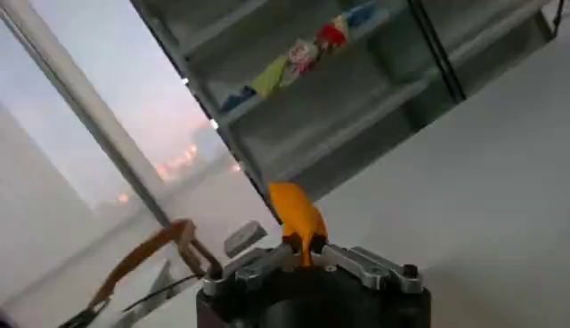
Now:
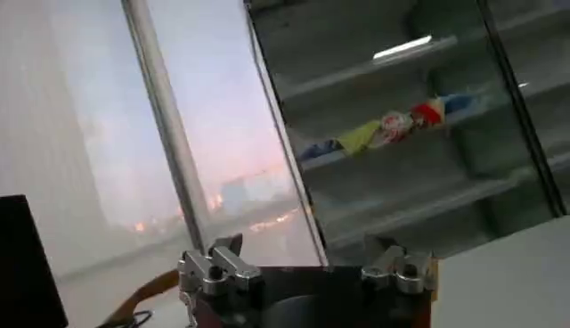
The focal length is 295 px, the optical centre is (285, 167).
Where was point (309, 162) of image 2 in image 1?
[230, 114]
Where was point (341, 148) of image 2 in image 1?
[255, 93]
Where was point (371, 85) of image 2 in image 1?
[276, 12]
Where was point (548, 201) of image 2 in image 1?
[450, 94]
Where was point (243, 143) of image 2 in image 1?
[169, 104]
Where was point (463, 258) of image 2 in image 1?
[337, 193]
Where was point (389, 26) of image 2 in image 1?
out of view
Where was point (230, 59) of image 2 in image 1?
[123, 15]
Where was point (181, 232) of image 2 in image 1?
[139, 207]
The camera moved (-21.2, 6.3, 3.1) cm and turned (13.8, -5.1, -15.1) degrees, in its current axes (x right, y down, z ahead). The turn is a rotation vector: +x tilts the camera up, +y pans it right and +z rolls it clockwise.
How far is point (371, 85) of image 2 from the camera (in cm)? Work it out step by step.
In image 1: (276, 12)
Lens distortion: small
With the camera's turn undone = (276, 12) rotated by (-13.8, 5.1, 15.1) degrees = (330, 98)
Shift in x = 330 − 371 = -41 px
Pixels from centre = 330 − 285 = 45 px
Depth = (focal length × move right − pixels from centre × move ahead) / shift = (295 × (-21.2) − 45 × 3.1) / (-41) = (-6254 − 139.5) / (-41) = -6393.5 / (-41) = 155.9 cm
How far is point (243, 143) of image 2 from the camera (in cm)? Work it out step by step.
In image 1: (169, 104)
Lens distortion: small
With the camera's turn undone = (169, 104) rotated by (-13.8, 5.1, 15.1) degrees = (211, 153)
Shift in x = 211 − 243 = -32 px
Pixels from centre = 211 − 285 = -74 px
Depth = (focal length × move right − pixels from centre × move ahead) / shift = (295 × (-21.2) − (-74) × 3.1) / (-32) = (-6254 − (-229.4)) / (-32) = -6024.6 / (-32) = 188.3 cm
